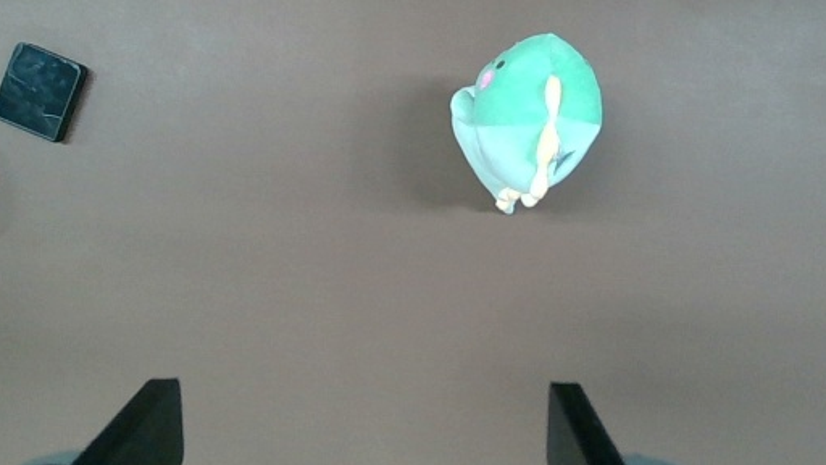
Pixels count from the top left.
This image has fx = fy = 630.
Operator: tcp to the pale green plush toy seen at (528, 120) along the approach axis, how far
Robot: about 321 millimetres
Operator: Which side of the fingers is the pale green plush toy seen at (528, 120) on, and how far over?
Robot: right: 102 millimetres
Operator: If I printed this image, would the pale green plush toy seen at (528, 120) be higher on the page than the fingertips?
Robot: yes
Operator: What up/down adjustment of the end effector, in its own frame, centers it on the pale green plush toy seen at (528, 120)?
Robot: up: 61 millimetres
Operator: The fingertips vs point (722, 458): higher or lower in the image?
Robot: higher
